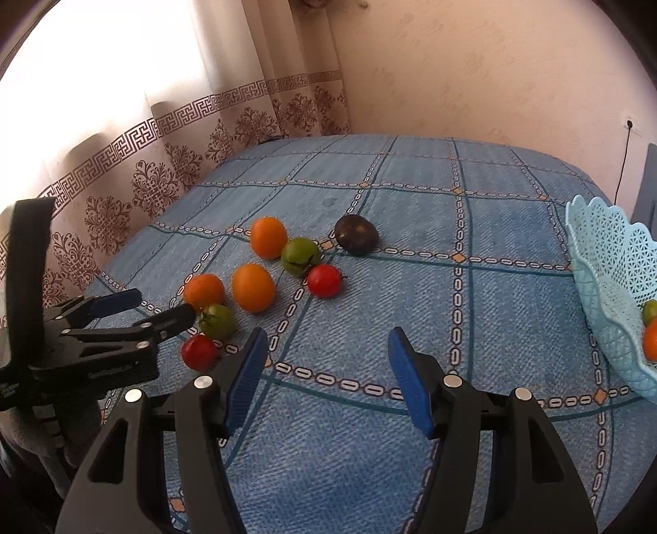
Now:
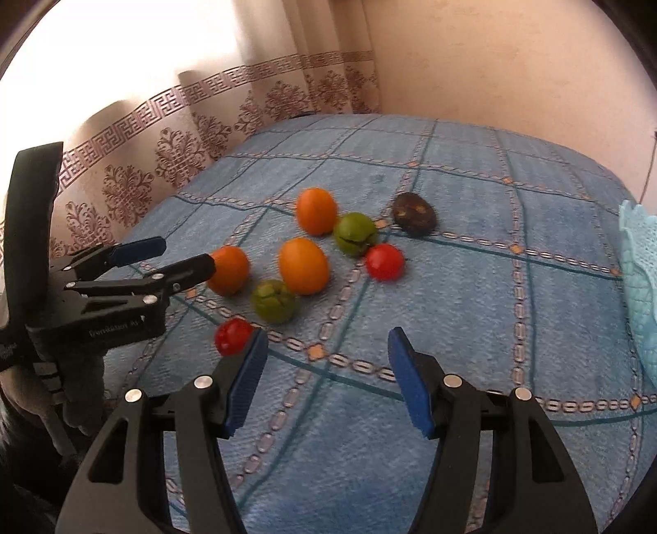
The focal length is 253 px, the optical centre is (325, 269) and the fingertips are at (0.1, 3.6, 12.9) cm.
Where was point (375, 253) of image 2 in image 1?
[315, 273]
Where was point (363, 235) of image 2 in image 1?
[305, 258]
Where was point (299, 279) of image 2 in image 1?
[249, 299]
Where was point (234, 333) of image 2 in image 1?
[197, 347]
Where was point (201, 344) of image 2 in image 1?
[172, 358]
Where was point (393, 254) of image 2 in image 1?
[332, 273]
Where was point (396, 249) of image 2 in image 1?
[335, 269]
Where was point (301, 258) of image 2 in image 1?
[250, 282]
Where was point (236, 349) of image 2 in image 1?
[201, 361]
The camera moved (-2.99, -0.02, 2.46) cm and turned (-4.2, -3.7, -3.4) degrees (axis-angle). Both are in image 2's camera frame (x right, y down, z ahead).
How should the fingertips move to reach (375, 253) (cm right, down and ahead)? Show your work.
Same point in image 1: (315, 273)
Lens distortion: small
With the camera's turn undone = (315, 273) rotated by (4.2, 3.7, 3.4) degrees = (332, 254)
Shift in x = 332 - 375 = -43 px
Pixels from centre = 332 - 325 = 7 px
Depth = (focal length * move right - pixels from centre * move ahead) / shift = (253 * (-2.99) - 7 * 2.46) / (-43) = (-756.47 - 17.22) / (-43) = -773.69 / (-43) = 18.0 cm
Right of the camera ~ 3.7 cm
Down from the camera ~ -1.2 cm
Offset = (right, down, depth) - fingertips = (3.7, -1.2, 18.0) - (0.1, 3.6, 12.9) = (3.6, -4.8, 5.1) cm
Between the fingers? no
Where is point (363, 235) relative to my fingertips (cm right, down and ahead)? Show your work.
Same point in image 1: (305, 258)
Lens distortion: small
With the camera's turn undone = (305, 258) rotated by (4.2, 3.7, 3.4) degrees = (323, 239)
Shift in x = 323 - 363 = -40 px
Pixels from centre = 323 - 325 = -2 px
Depth = (focal length * move right - pixels from centre * move ahead) / shift = (253 * (-2.99) - (-2) * 2.46) / (-40) = (-756.47 - (-4.92)) / (-40) = -751.55 / (-40) = 18.8 cm
Right of the camera = (x - centre x) * depth / focal length = (363 - 325) * 18.8 / 253 = 2.8 cm
Down from the camera = (y - centre y) * depth / focal length = (235 - 269) * 18.8 / 253 = -2.5 cm
Offset = (right, down, depth) - fingertips = (2.8, -2.5, 18.8) - (0.1, 3.6, 12.9) = (2.7, -6.1, 5.9) cm
Between the fingers? no
